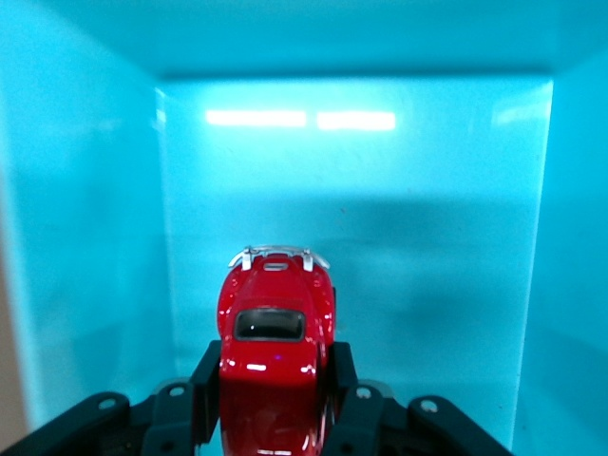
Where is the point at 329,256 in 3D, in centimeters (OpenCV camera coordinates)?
(1.4, 1.6, 22.2)

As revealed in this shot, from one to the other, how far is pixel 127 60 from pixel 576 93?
223 mm

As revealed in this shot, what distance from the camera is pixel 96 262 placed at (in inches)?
6.70

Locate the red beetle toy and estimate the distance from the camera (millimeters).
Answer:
(274, 361), 116 millimeters

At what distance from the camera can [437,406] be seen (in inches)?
4.16

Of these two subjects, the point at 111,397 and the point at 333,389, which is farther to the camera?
the point at 333,389

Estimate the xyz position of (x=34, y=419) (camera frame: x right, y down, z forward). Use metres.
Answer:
(-0.108, 0.075, 0.144)

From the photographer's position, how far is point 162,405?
0.110m

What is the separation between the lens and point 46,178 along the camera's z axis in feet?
0.466

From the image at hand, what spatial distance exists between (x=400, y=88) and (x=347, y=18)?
7.4cm

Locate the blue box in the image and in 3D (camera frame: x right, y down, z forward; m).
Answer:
(85, 238), at (-0.099, 0.004, 0.163)

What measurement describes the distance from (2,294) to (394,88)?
11.03 inches

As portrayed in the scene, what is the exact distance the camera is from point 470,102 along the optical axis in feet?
0.659

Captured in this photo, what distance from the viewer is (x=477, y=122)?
0.202 meters

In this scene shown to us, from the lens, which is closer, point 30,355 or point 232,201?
point 30,355

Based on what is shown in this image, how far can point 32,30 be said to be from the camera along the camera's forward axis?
133 mm

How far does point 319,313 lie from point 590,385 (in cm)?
13.6

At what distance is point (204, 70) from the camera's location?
0.199 metres

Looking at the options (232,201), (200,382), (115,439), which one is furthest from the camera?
(232,201)
